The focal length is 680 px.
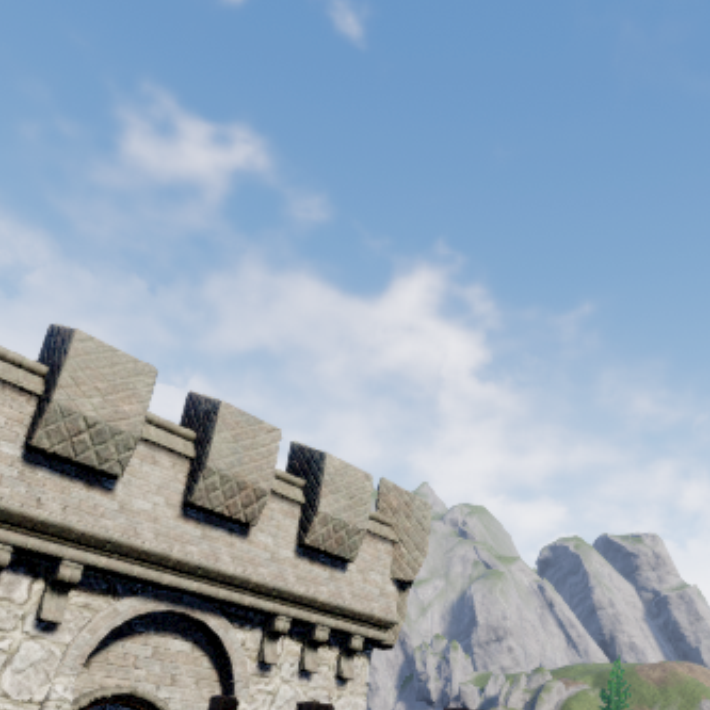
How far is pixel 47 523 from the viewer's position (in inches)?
373

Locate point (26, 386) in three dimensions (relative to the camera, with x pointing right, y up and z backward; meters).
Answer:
(-4.58, -0.54, -9.83)

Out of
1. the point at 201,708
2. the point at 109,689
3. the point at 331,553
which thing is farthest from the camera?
the point at 331,553

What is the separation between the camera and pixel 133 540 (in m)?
10.2

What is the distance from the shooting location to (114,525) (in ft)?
33.3

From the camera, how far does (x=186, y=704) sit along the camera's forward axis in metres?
10.9

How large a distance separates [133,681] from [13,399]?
4.75 m

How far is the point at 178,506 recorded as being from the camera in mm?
11022

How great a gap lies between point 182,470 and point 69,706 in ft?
12.6

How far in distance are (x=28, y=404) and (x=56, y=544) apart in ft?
6.64

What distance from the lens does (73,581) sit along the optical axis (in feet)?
31.6

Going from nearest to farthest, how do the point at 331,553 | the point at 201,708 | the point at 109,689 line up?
the point at 109,689
the point at 201,708
the point at 331,553

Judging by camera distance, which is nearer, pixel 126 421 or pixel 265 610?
pixel 126 421

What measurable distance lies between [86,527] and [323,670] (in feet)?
18.7

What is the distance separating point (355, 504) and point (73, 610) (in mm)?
5413

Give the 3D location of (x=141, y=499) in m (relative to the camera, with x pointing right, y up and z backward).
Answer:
(-3.32, -2.34, -10.61)

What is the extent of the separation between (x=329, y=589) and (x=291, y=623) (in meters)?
0.96

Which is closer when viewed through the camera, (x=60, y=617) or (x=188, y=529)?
(x=60, y=617)

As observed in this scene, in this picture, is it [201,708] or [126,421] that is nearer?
[126,421]

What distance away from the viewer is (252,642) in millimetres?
11772

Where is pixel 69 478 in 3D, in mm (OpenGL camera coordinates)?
(-4118, -1864, -9922)

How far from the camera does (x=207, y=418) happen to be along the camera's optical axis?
11.7 m

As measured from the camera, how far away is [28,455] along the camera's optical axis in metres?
9.63
